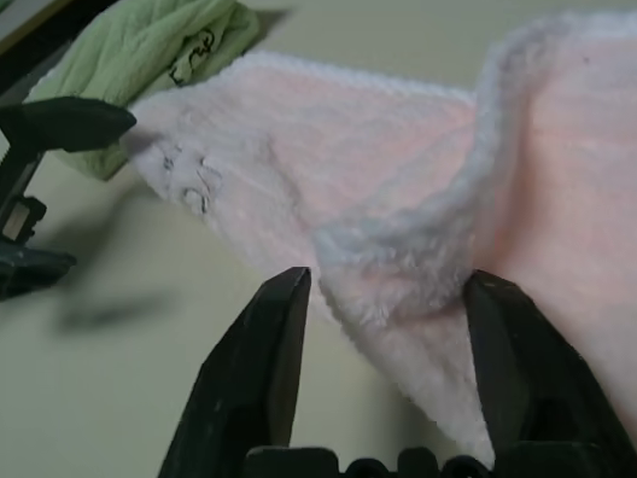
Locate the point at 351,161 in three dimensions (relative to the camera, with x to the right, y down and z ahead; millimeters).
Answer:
(14, -32, 197)

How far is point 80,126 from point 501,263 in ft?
0.696

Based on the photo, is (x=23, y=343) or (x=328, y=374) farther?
(x=23, y=343)

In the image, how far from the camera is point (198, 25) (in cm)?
33.2

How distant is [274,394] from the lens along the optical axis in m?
0.084

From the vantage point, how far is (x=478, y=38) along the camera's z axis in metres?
0.242

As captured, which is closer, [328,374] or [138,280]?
[328,374]

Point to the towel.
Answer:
(364, 211)

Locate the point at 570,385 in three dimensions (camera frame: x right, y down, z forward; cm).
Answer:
(4.4, 2.6, 8.1)

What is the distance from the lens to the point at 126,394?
0.607 ft

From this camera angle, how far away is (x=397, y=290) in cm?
12.4

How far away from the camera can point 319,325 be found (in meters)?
0.168

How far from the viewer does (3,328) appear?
0.248 meters

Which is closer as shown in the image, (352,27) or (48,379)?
(48,379)

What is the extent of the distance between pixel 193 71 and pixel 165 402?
0.245 m

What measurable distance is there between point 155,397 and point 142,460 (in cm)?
2.3

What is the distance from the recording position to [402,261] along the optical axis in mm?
120
